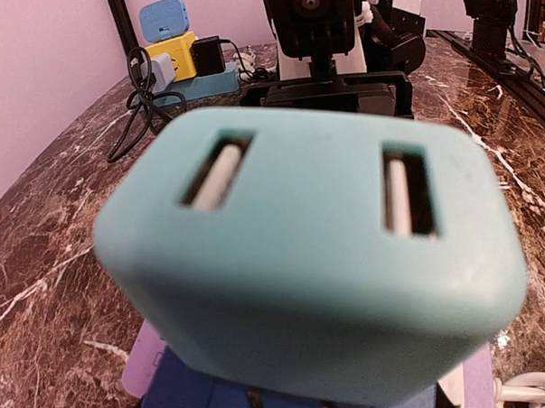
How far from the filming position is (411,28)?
229 mm

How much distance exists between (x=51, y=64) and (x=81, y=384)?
1.875 ft

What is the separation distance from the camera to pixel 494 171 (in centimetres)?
21.8

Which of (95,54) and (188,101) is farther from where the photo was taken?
(95,54)

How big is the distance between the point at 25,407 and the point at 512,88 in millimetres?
613

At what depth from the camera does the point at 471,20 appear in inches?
21.63

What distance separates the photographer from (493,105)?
0.985ft

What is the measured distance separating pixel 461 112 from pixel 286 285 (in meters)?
0.352

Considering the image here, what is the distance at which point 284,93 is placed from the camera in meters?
0.162

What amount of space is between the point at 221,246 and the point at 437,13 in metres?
0.797

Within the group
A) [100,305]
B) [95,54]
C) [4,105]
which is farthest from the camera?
[95,54]

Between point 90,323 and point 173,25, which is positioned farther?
point 173,25

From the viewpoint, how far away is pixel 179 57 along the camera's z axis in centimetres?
36.5

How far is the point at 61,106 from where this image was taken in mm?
480

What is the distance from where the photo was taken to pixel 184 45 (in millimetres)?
359

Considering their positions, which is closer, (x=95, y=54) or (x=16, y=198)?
(x=16, y=198)

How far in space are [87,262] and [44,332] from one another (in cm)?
6.6

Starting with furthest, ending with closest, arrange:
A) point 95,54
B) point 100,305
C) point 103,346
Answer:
point 95,54 > point 100,305 > point 103,346

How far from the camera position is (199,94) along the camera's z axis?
40.7 cm

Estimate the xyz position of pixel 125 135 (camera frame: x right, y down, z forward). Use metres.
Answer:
(-0.183, -0.086, 0.351)

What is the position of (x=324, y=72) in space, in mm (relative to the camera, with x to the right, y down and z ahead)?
(30, -74, 162)

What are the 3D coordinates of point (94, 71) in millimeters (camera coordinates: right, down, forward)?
(-394, -298, 570)

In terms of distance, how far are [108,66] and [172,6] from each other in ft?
1.256
